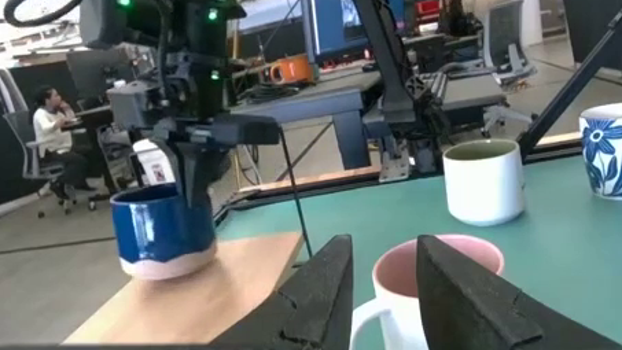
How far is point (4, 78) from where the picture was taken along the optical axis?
16.094ft

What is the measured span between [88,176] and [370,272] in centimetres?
490.5

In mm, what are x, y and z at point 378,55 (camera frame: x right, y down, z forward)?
(103, -181, 670)

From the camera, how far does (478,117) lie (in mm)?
1172

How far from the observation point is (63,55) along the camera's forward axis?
4.951m

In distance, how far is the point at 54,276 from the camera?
3219mm

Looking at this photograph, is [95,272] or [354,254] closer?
[354,254]

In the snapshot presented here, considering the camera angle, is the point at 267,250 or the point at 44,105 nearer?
the point at 267,250

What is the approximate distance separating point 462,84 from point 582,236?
1.008 metres

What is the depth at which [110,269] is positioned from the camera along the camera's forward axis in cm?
308.8

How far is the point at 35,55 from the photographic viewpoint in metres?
4.974

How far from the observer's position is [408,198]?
2.268 ft

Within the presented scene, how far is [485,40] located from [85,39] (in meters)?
3.728

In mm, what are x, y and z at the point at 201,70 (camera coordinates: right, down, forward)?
(-103, -99, 431)

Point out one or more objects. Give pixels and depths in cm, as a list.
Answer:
- dark blue mug [164,227]: 49.8 cm

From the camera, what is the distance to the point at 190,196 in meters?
0.483

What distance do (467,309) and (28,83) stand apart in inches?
225.81

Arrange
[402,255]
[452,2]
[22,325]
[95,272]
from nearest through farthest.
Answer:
1. [402,255]
2. [22,325]
3. [95,272]
4. [452,2]
